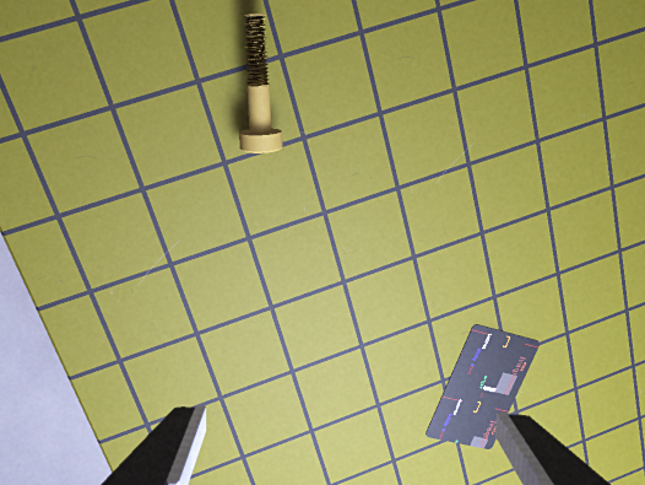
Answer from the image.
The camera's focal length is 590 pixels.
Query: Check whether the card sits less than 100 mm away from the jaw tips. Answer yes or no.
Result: No
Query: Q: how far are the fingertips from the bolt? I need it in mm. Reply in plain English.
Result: The bolt lies roughly 203 mm from the fingertips.
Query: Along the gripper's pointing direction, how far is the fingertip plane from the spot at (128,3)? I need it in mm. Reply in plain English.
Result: Along the gripper's pointing direction, the spot at (128,3) lies ahead of the fingertips by 181 mm.
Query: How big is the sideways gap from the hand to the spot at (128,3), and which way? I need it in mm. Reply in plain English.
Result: The lateral offset of the spot at (128,3) from the gripper fingertips is 100 mm to the left.
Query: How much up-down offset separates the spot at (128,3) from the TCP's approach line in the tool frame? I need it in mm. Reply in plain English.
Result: For the arm to point straight at the spot at (128,3), its up/down shift in the gripper's own frame is 122 mm up.
